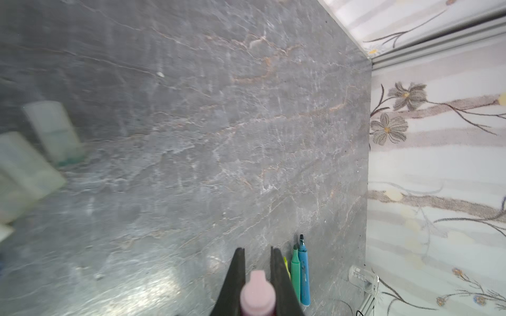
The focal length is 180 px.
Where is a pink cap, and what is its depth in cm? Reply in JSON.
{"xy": [257, 292], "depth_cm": 6.6}
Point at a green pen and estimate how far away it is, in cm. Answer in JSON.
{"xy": [296, 263], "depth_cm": 27.9}
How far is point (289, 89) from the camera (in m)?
0.274
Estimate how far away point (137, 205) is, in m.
0.144
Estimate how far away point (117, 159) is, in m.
0.134
